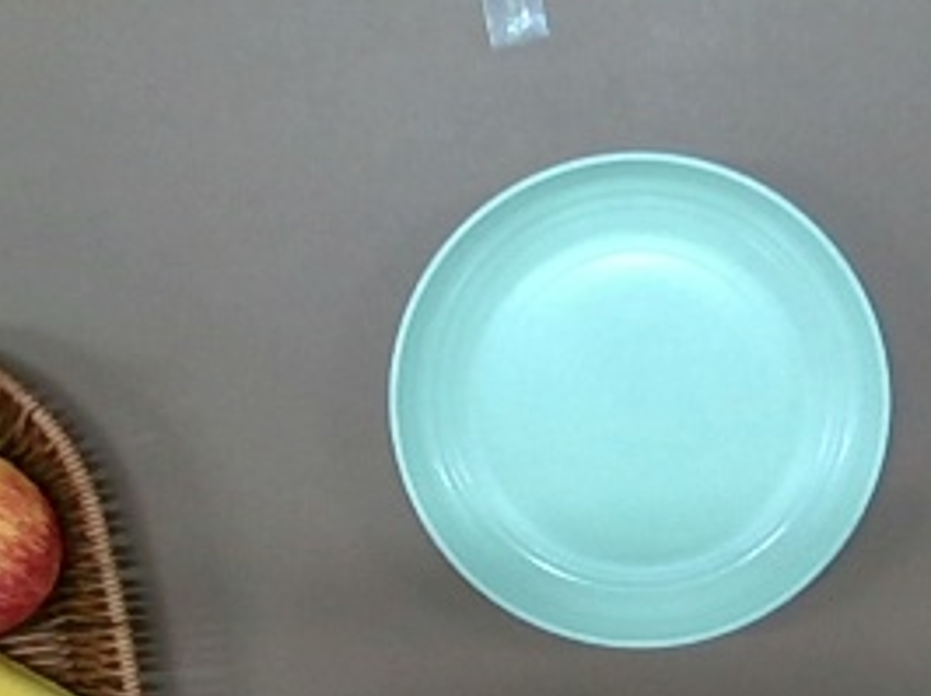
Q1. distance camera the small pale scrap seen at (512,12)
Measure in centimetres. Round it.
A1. ~55 centimetres

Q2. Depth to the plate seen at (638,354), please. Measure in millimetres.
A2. ~555 millimetres

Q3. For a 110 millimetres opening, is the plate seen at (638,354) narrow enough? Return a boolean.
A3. false

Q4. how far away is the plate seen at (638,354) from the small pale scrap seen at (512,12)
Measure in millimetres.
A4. ~148 millimetres

